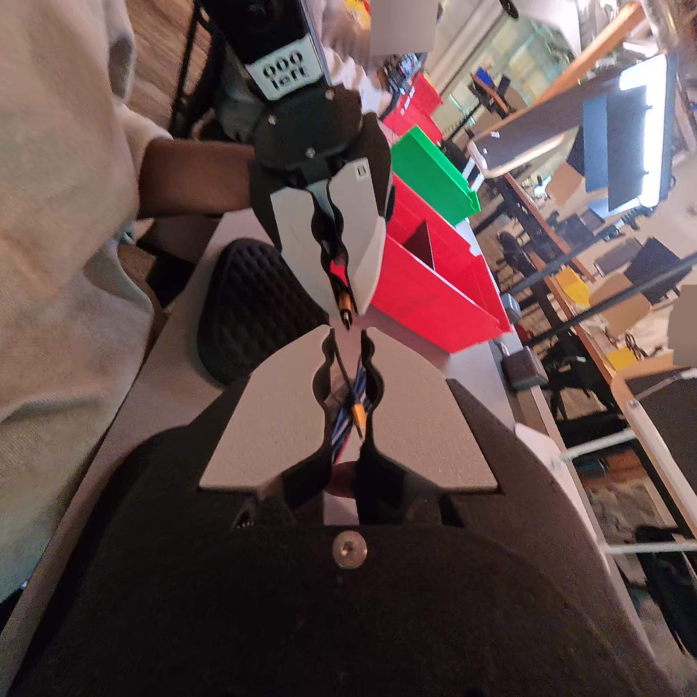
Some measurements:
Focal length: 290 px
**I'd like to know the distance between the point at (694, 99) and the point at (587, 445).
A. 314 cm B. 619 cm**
B

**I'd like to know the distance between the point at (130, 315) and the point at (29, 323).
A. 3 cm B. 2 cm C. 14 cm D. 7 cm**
D

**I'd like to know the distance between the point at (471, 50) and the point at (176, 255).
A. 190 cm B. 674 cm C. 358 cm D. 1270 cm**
B

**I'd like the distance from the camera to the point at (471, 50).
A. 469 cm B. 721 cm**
A

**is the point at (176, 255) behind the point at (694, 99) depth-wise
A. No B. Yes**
A

